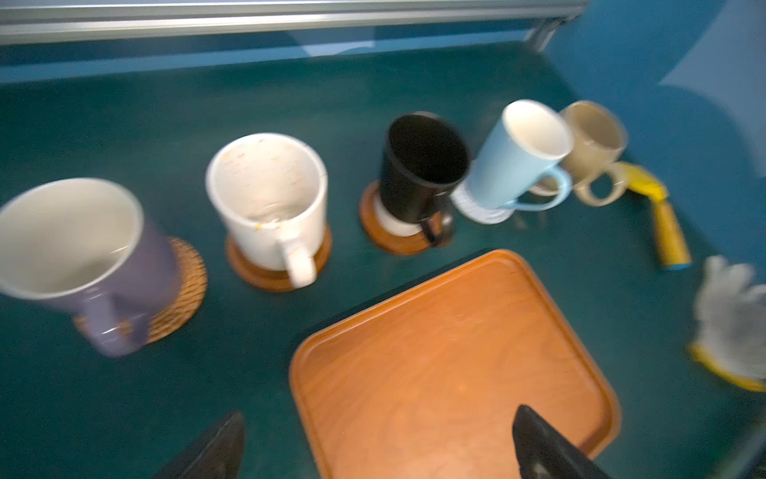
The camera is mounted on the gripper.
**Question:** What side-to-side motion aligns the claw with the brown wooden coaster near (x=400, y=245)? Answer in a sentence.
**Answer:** The left/right gap between the gripper fingers and the brown wooden coaster near (x=400, y=245) measures 3.0cm right.

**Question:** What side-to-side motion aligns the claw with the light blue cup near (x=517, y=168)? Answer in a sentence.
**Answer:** The left/right gap between the gripper fingers and the light blue cup near (x=517, y=168) measures 16.1cm right.

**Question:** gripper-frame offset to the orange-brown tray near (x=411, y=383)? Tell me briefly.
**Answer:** It's 3.6cm right, 13.4cm down and 12.8cm forward in the gripper's frame.

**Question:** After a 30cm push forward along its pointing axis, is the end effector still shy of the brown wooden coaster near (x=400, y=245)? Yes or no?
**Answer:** No.

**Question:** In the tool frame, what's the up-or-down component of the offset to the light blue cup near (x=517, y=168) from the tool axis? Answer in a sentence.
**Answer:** According to the wrist camera, the light blue cup near (x=517, y=168) sits relative to the claw's center line at 4.0cm up.

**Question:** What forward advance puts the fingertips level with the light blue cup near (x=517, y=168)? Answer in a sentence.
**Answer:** The forward offset of the light blue cup near (x=517, y=168) from the gripper's fingertips along the gripper's axis is 25.1cm.

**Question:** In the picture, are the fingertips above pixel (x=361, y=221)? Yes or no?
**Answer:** No.

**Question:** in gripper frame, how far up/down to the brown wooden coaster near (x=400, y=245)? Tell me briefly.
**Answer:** Shift 4.0cm down.

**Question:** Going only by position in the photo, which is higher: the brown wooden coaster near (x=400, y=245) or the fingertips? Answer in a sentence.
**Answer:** In the photo, the brown wooden coaster near (x=400, y=245) appears higher than the fingertips.

